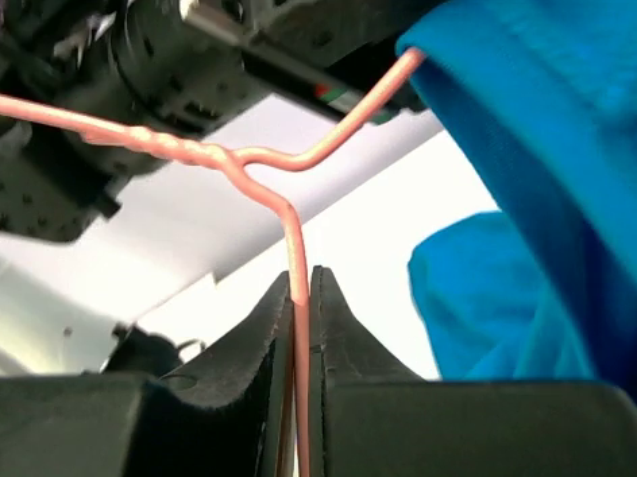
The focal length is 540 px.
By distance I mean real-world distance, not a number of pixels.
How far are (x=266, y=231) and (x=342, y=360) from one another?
676 millimetres

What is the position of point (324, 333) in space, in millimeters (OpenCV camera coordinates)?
(1, 17, 97)

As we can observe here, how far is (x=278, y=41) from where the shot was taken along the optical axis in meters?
0.13

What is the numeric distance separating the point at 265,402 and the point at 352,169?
691 mm

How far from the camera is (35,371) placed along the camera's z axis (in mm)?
411

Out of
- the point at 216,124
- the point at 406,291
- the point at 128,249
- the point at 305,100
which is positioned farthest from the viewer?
the point at 128,249

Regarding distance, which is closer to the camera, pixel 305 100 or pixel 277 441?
pixel 277 441

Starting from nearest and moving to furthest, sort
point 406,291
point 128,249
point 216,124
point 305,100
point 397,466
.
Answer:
point 397,466
point 305,100
point 216,124
point 406,291
point 128,249

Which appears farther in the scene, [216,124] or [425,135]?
[425,135]

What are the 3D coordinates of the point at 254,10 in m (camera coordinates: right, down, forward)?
(-0.015, -0.054, 0.124)

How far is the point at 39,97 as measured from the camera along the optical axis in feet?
0.69

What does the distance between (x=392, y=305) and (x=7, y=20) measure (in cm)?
41.7

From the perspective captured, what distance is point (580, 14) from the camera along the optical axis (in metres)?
0.11

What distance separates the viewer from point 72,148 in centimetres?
23.1

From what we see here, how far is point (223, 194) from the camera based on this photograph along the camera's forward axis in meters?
0.71

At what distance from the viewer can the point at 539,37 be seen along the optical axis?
0.366 ft

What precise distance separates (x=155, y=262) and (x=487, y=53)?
26.67 inches

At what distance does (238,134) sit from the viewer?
0.68 meters

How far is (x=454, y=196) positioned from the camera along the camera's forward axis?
60.6cm

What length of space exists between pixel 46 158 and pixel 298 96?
132 millimetres

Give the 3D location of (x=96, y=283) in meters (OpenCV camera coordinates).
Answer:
(-0.300, 0.061, 0.728)

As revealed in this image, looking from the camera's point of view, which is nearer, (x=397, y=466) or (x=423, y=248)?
(x=397, y=466)

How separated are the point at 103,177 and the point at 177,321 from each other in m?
0.51
